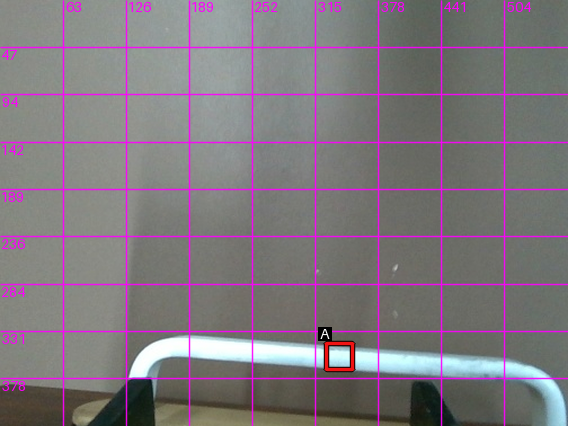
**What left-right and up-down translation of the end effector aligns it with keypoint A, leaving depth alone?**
Needs 2.3 cm to the right and 1.1 cm up to point at keypoint A.

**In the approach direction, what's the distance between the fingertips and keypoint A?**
Roughly 2.1 cm.

